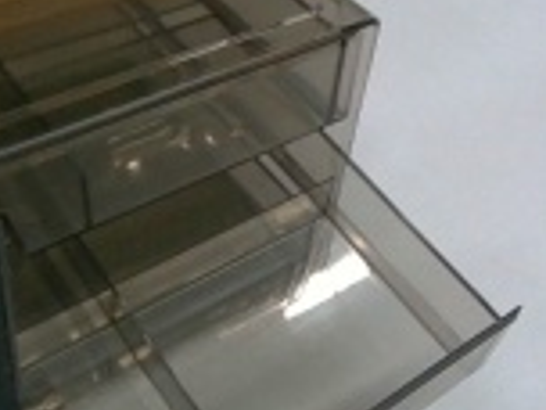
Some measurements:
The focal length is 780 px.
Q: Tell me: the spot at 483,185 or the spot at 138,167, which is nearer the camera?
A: the spot at 138,167
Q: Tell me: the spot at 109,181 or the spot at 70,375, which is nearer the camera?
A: the spot at 109,181
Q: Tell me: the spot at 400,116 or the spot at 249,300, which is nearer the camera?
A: the spot at 249,300
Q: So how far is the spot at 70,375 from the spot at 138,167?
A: approximately 2.8 inches
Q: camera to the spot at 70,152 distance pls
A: approximately 6.6 inches
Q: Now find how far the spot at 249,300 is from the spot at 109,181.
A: approximately 3.6 inches
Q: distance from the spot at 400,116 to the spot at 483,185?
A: approximately 1.9 inches
